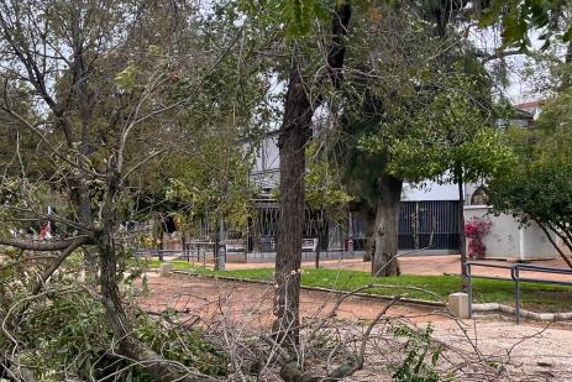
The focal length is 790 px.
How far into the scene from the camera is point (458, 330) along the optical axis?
1310 centimetres

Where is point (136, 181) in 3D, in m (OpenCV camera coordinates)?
(-2.33, -0.15, 12.45)

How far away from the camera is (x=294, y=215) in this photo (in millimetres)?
9923

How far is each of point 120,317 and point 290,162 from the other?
10.1ft

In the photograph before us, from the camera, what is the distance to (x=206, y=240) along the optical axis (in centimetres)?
2934

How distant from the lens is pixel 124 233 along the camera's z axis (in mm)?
8716

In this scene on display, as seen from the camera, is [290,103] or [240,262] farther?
[240,262]

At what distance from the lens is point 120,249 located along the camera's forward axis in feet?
28.6

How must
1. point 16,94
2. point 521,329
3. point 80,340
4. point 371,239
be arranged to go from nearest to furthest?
point 80,340 → point 521,329 → point 16,94 → point 371,239

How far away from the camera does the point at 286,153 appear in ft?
33.1

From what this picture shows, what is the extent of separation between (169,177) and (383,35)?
22.9ft

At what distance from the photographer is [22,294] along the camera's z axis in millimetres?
9288

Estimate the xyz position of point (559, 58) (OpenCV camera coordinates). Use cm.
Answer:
(748, -361, 2168)

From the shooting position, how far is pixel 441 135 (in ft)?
58.4

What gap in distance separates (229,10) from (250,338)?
14.9ft

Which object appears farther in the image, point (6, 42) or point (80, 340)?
point (6, 42)

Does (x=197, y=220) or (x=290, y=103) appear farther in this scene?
(x=197, y=220)

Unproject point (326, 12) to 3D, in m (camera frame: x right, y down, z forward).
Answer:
(0.30, -1.31, 5.92)

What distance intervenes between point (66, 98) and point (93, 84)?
0.72m

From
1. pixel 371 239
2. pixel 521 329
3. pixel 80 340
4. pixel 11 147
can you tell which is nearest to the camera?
pixel 80 340

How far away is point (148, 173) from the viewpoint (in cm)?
1209

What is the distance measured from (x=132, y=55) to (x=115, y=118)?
5.11 metres

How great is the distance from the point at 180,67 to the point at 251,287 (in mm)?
5573
